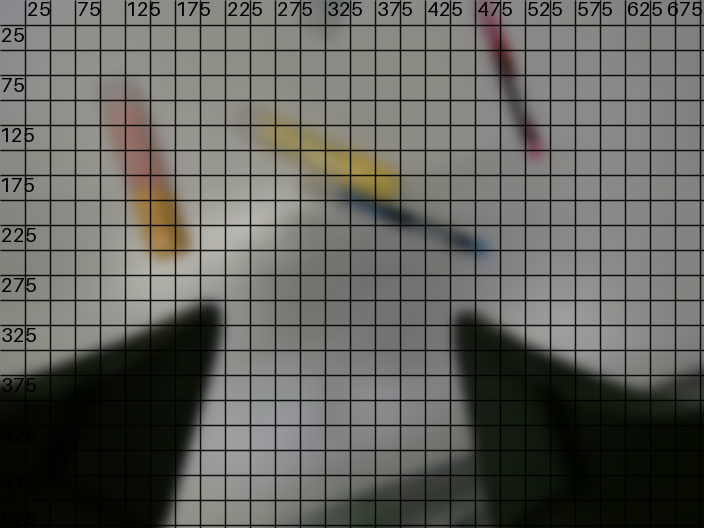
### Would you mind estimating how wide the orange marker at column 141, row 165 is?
I'd say 24 mm.

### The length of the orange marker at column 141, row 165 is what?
About 122 mm, I think.

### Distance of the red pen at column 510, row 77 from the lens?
304 mm, roughly.

